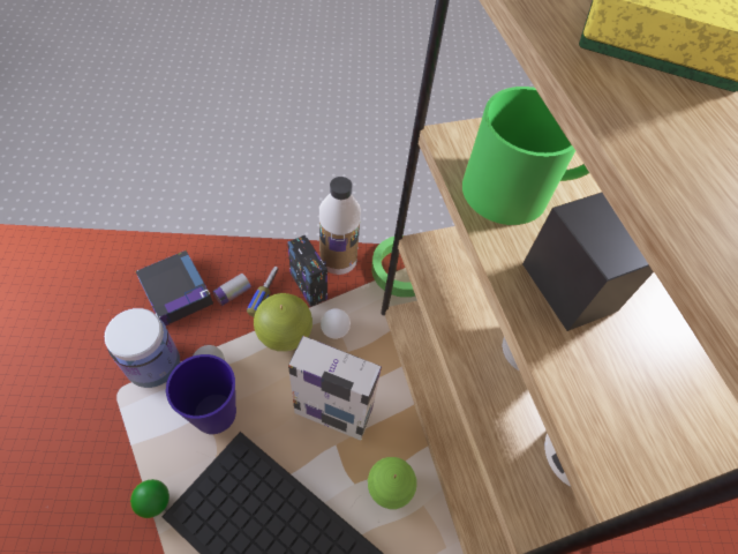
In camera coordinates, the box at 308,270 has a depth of 30.2 inches.
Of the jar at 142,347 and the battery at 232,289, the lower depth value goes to the jar.
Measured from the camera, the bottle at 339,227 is 30.3 inches away.
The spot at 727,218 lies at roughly 10.1 inches from the camera.
